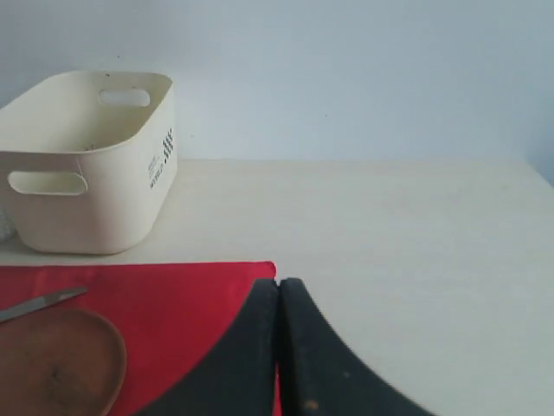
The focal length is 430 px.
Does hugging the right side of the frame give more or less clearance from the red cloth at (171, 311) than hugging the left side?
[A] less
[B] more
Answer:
[B] more
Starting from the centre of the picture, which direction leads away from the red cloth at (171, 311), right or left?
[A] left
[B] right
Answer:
[B] right
